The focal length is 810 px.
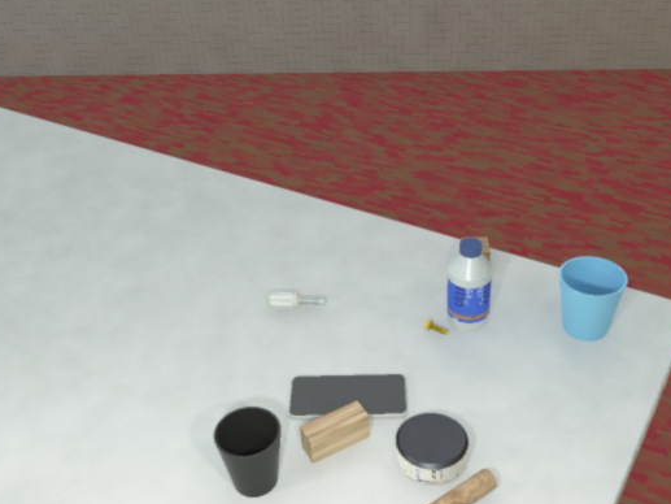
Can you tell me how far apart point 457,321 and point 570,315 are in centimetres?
15.3

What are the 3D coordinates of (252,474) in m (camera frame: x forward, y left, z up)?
(0.907, 0.092, -0.248)

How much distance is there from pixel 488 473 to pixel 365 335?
300 millimetres

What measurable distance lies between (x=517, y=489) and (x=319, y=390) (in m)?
0.278

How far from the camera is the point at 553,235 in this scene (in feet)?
8.987

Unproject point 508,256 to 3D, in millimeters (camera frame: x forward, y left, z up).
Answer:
(1284, -273, -7)

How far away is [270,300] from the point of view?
3.942 ft

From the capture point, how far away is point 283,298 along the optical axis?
119.9cm

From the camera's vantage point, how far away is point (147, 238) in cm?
138.8

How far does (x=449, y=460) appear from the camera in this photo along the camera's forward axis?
923 millimetres

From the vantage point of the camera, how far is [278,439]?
2.964 feet

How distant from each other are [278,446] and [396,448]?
0.141 meters

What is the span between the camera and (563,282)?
1.082 metres

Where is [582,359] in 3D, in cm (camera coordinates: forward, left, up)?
(109.0, -33.0, -14.4)

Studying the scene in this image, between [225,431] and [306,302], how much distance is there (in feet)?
1.010

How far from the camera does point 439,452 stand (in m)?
0.933

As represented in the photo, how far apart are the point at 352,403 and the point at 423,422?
3.58 inches

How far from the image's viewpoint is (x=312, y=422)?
3.206ft
